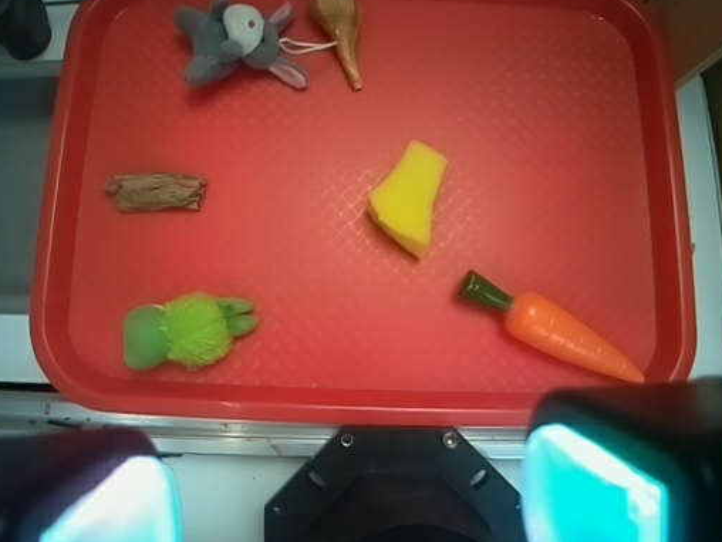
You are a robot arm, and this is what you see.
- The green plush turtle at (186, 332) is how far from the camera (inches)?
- ~10.3 inches
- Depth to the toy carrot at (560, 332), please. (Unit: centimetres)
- ~27.7 centimetres
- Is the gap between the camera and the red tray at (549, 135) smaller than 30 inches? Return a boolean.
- true
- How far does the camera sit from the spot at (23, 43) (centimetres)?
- ~30.0 centimetres
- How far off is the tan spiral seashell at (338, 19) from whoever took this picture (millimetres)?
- ~300 millimetres
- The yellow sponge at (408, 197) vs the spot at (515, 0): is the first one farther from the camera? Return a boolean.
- false
